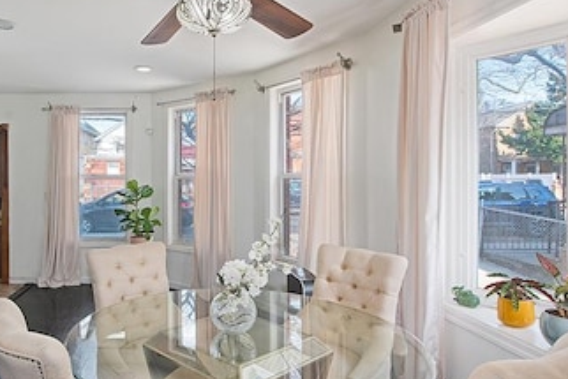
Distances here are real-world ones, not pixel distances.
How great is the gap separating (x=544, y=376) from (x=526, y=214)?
1849 mm

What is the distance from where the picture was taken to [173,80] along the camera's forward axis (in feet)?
16.3

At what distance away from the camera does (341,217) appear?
148 inches

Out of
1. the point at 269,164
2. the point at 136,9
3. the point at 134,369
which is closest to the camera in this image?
the point at 134,369

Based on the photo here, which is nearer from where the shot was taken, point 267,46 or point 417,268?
point 417,268

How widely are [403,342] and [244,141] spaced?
322 centimetres

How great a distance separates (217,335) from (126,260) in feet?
3.03

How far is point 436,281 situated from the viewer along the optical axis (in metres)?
2.72

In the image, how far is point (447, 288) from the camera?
2.85 metres

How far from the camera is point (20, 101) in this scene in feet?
17.1

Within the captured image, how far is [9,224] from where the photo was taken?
16.9 feet

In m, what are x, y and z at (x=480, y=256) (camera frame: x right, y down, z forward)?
(1.08, 0.41, 2.89)

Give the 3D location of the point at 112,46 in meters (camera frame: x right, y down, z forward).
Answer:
(-1.47, -1.20, 3.60)

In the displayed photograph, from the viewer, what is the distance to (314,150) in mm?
3939

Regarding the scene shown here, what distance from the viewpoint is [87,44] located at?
11.5 ft

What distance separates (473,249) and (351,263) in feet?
2.48

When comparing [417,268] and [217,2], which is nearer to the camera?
[217,2]

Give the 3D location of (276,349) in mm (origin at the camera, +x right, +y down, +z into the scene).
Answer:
(-52, 675, 1857)

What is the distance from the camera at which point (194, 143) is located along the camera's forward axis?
531cm

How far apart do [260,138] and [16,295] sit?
3.35 m

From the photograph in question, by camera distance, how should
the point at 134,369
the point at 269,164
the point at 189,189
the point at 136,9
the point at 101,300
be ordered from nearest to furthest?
the point at 134,369, the point at 101,300, the point at 136,9, the point at 269,164, the point at 189,189

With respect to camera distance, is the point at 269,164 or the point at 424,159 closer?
the point at 424,159

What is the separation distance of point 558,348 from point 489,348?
139 centimetres
